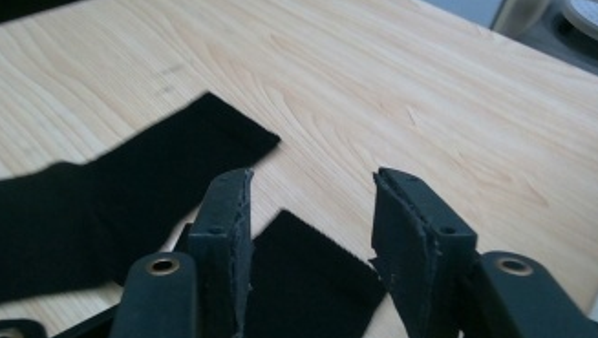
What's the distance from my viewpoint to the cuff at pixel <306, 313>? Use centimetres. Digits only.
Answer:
19.1
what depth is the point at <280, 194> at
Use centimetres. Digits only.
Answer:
23.7
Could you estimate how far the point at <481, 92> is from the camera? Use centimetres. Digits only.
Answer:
32.8
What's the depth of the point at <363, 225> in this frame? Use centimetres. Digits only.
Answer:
22.8
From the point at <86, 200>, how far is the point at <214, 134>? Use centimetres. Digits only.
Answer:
8.9
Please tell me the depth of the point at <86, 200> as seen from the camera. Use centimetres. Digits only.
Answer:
21.9
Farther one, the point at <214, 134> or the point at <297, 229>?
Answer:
point at <214, 134>
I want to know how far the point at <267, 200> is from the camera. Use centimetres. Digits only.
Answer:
23.4
